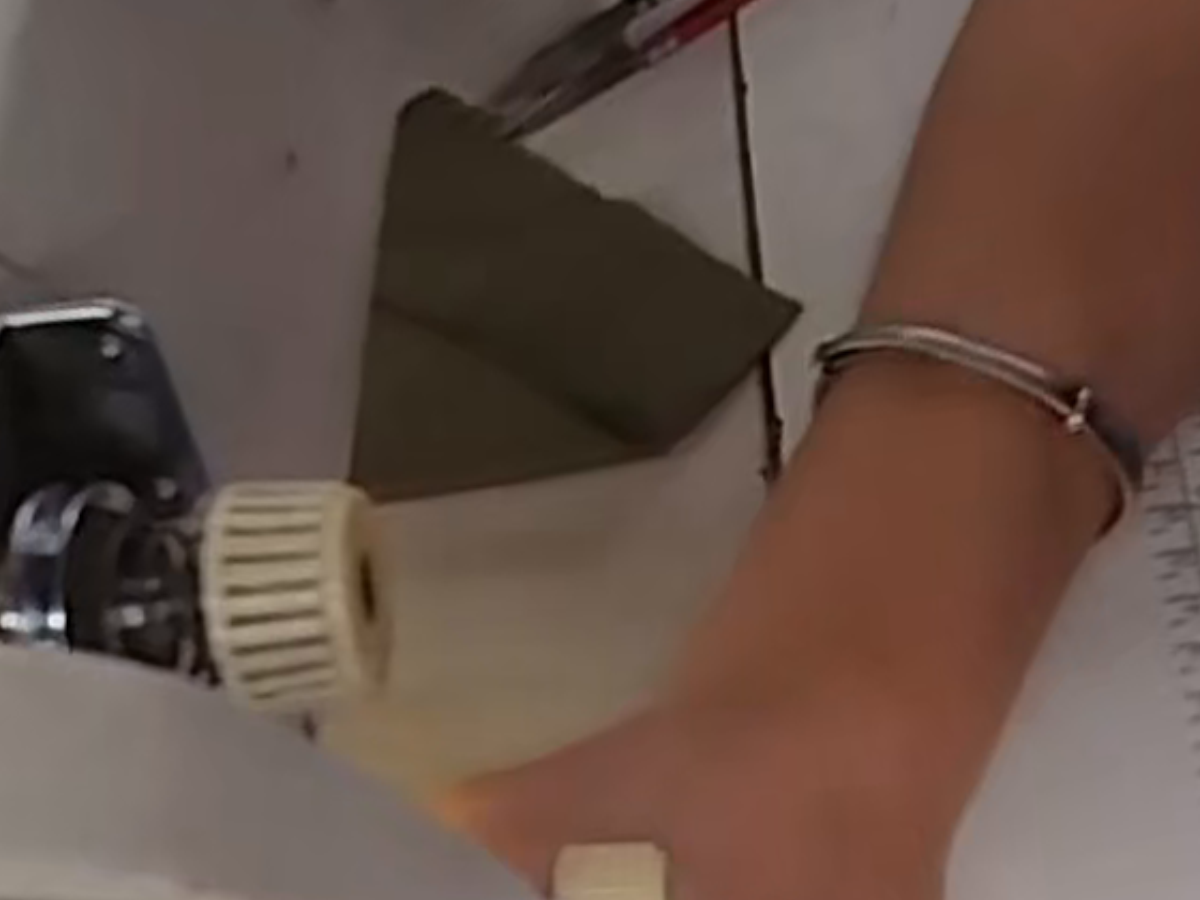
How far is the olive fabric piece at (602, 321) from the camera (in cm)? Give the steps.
Endpoints: (367, 310), (801, 310)
Physical size ≈ 9.7 cm
Apparent size = 801 - 367 = 434 px
Focal length ≈ 1670 px
Distance = focal length · physical size / apparent size = 1670 · 9.7 / 434 = 37.3 cm
